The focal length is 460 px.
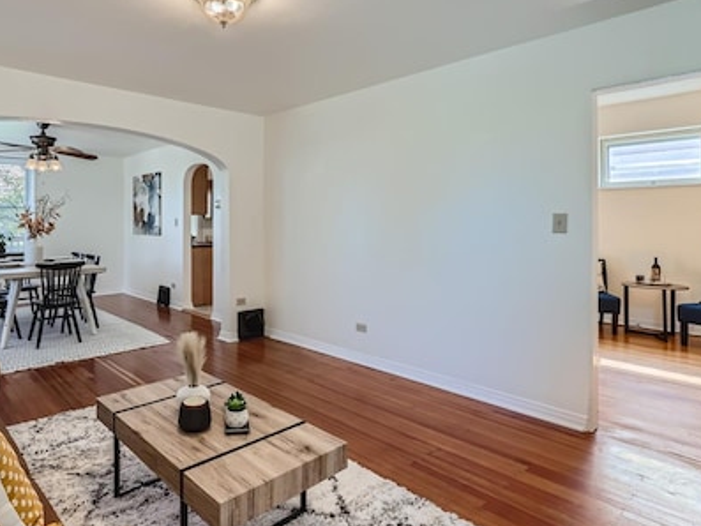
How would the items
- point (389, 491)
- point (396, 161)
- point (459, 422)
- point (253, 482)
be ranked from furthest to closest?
point (396, 161) → point (459, 422) → point (389, 491) → point (253, 482)

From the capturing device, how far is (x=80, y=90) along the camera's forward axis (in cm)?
346

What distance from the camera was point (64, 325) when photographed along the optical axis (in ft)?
16.2

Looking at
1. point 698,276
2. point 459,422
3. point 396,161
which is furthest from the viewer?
point 698,276

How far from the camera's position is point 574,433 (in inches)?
127

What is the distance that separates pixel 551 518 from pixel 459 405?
4.17 ft

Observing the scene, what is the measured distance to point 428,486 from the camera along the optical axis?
2462 mm

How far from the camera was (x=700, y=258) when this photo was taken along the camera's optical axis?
5.72 metres

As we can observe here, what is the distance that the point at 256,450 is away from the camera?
5.96 ft

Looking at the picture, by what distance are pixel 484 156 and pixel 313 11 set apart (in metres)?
1.67

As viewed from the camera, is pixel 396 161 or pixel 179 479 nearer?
pixel 179 479

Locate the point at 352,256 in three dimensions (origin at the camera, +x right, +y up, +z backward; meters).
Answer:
(-0.02, 0.07, -4.43)

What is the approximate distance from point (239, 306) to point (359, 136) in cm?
224

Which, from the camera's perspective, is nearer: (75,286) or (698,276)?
(75,286)

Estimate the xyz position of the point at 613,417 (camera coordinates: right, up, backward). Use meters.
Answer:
(1.67, -0.99, -3.49)

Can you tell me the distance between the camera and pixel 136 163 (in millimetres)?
7296

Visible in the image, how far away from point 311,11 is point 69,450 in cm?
280

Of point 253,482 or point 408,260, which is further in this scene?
point 408,260

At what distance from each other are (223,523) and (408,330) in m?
2.74

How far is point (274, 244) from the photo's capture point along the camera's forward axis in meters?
5.16

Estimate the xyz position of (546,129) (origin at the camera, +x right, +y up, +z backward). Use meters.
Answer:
(1.25, 0.90, -3.26)

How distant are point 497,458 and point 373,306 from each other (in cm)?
173

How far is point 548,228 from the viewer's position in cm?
331
